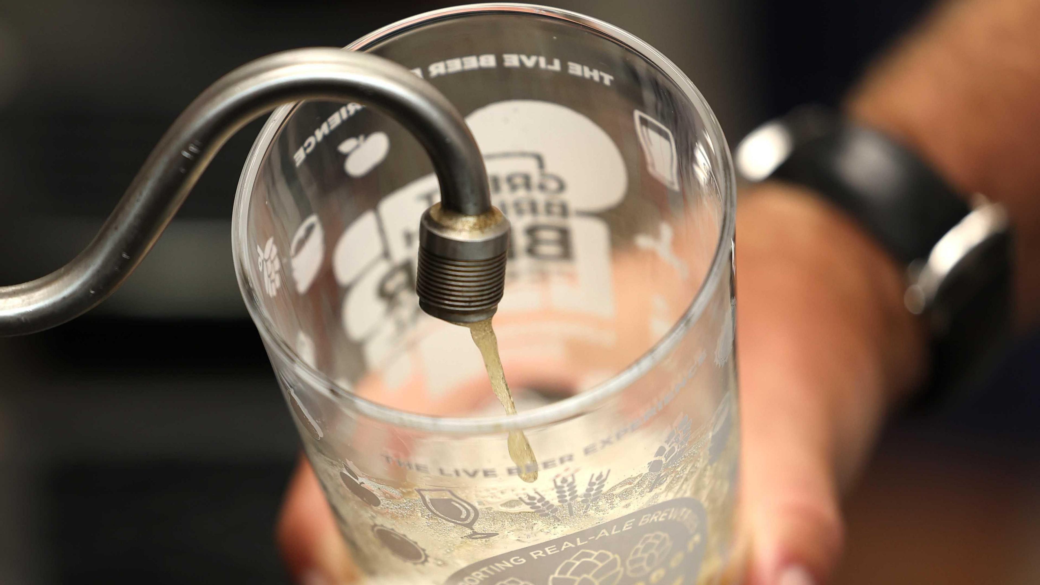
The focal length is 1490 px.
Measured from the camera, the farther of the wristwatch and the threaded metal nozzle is the wristwatch.
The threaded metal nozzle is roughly 1.5 centimetres across.
